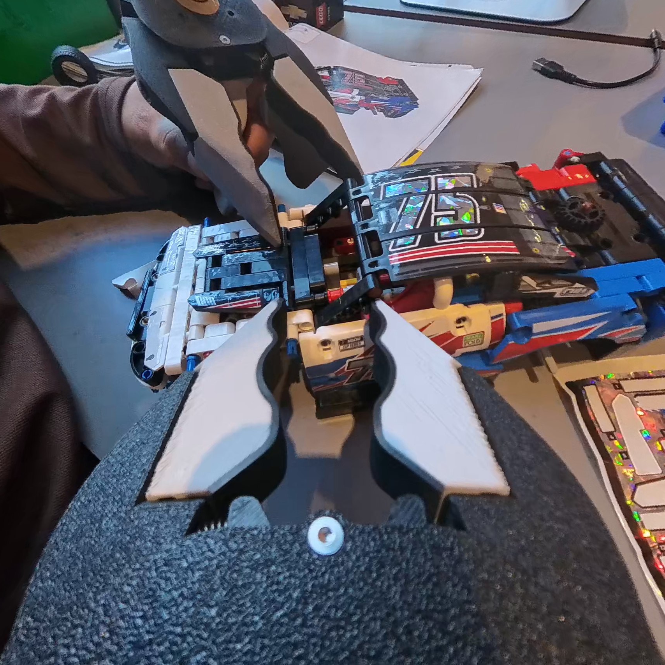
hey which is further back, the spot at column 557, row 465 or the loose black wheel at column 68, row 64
The loose black wheel at column 68, row 64 is further.
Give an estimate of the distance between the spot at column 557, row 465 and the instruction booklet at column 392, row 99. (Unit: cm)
The distance is about 37.1 cm.
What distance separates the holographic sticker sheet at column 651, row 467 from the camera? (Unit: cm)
About 14.9 cm from the camera.
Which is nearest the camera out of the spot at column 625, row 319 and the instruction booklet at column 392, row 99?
The spot at column 625, row 319, by the look of it.
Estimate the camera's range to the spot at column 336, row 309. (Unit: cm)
About 14.7 cm from the camera.
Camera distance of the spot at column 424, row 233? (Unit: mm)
About 141 mm.
